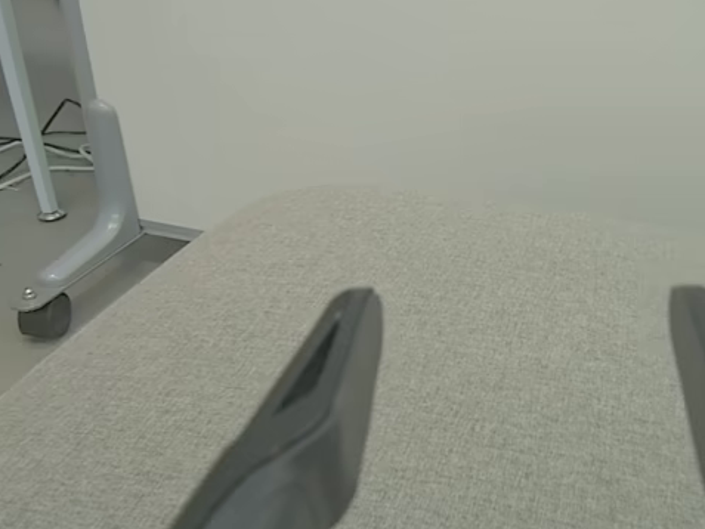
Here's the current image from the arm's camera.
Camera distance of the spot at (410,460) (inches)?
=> 11
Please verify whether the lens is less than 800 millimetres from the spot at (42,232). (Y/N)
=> N
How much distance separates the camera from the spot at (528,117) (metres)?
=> 0.78
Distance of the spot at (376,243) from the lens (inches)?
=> 17
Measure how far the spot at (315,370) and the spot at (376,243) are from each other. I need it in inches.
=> 14
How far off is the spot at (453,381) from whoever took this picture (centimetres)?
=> 32
